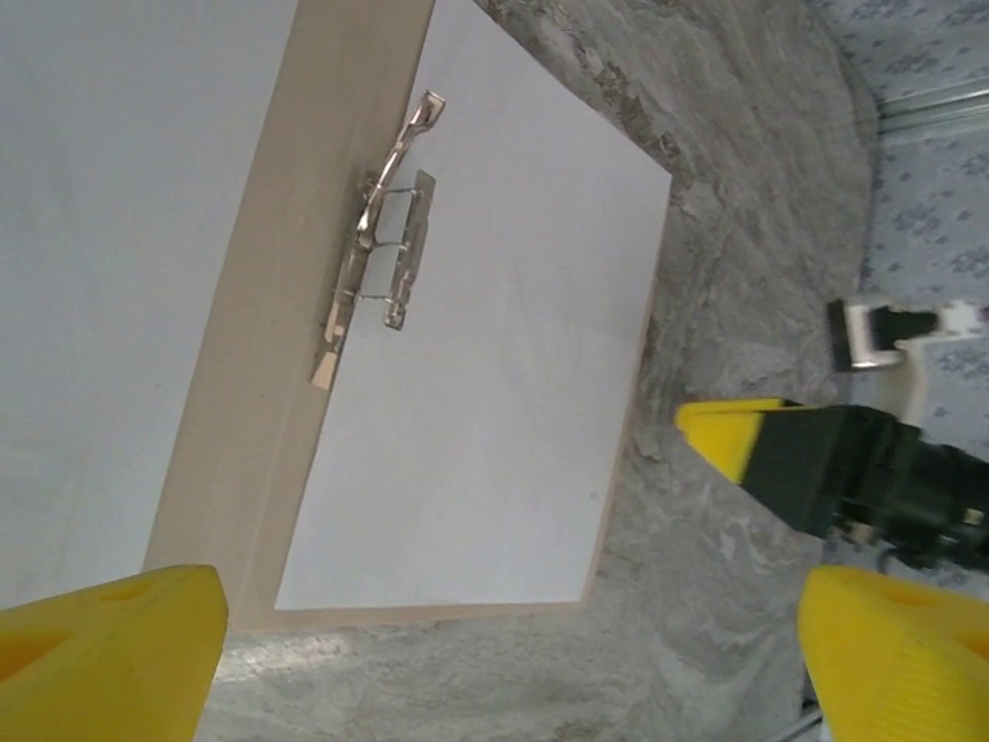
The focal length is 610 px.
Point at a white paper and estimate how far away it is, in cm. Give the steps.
Location: (465, 462)
Edge pixels: (427, 604), (565, 89)
Span in pixels = sqrt((565 - 427)^2 + (604 - 89)^2) = 533 px
Physical span: about 29.7 cm
Depth = focal length * physical span / span in pixels = 610 * 29.7 / 533 = 34.0 cm
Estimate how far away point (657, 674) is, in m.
0.467
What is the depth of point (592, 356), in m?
0.384
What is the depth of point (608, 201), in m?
0.384
